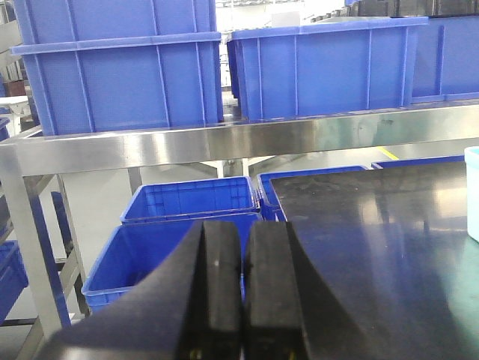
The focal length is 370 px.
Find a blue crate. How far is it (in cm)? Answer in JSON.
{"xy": [298, 71], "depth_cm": 67.4}
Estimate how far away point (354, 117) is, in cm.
63.3
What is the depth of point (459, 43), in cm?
78.0
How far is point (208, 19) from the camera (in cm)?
63.1
